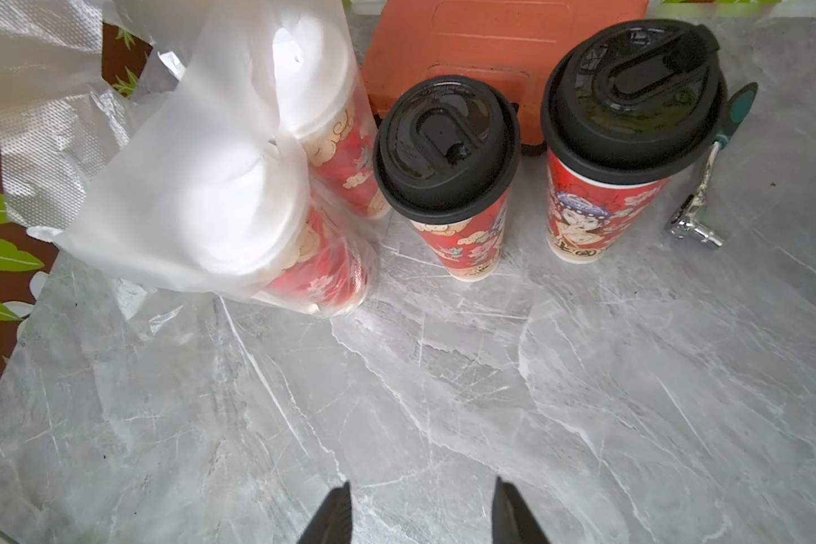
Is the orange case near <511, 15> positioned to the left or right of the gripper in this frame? Right.
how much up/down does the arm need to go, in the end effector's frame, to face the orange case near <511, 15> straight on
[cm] Up: 15.1 cm.
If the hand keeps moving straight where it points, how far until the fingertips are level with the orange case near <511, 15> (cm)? Roughly 38.8 cm.
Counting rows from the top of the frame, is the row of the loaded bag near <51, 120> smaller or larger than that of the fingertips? Smaller.
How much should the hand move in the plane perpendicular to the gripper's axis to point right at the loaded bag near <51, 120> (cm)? Left: 18.8 cm, then up: 7.5 cm.
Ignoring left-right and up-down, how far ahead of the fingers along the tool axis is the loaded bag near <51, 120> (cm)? Roughly 14.7 cm.
